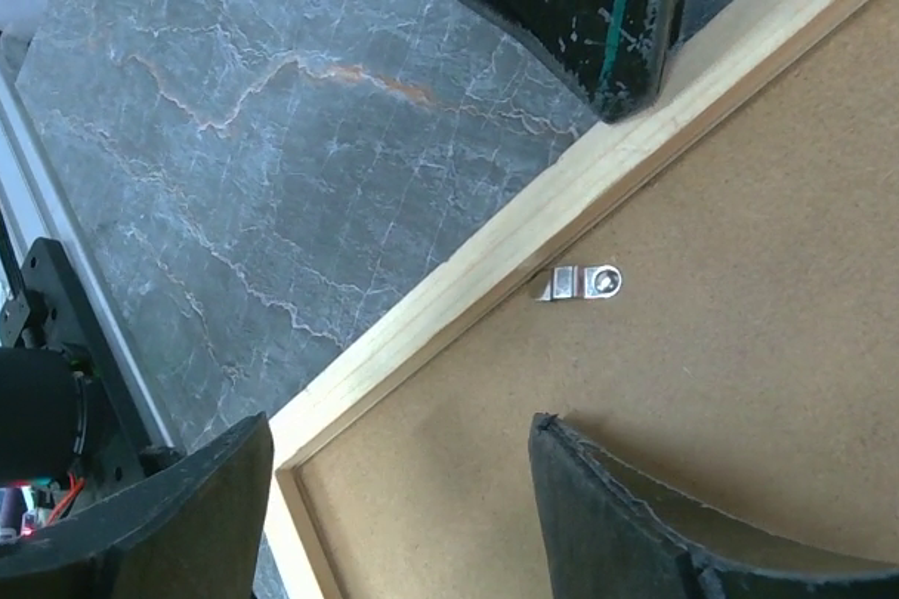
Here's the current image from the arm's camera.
What is the depth value of the small metal clip at (577, 281)? A rough figure will do. Answer: 15 centimeters
If you want to line up with the small metal clip at (577, 281), is it a left or a right move? Answer: right
